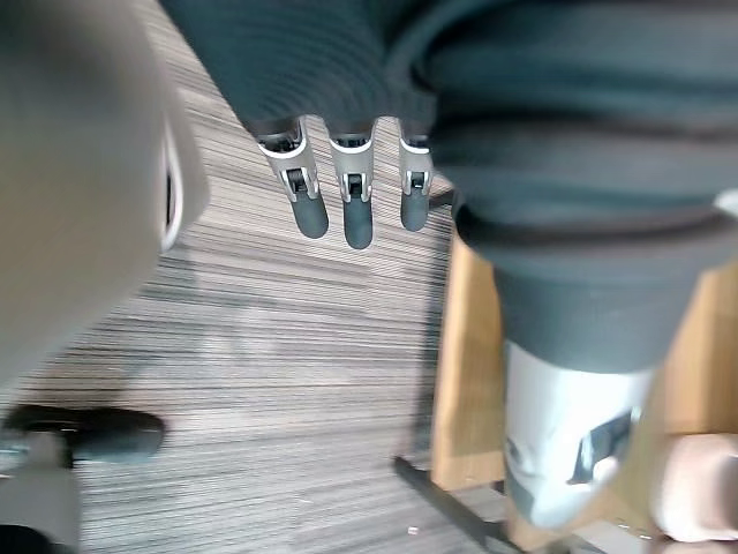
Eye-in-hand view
**depth of pixel [441, 286]
No need to be exact. Reply in plain English.**
Seen from the camera, pixel [441, 286] lies at a depth of 759 mm.

**I want the one farther from the camera, pixel [291, 68] or pixel [49, 23]. Reply in plain English.**
Of the pair pixel [291, 68] and pixel [49, 23], the one farther out is pixel [49, 23].

**between pixel [678, 448] and pixel [216, 233] which is further from camera
Reply in plain English.**
Looking at pixel [678, 448] and pixel [216, 233], the one further back is pixel [216, 233].

**Pixel [89, 519] from pixel [441, 286], distance? No need to be exact. Reply in plain English.**
The distance of pixel [89, 519] from pixel [441, 286] is about 675 mm.

**Checking: how far is pixel [89, 519] from my camera right now? No need to be exact. Reply in plain English.**
The image puts pixel [89, 519] at a depth of 451 mm.

**For this image, determine the depth of pixel [97, 491]. No need to be exact. Reply in plain English.**
From the lens, pixel [97, 491] is about 458 mm away.

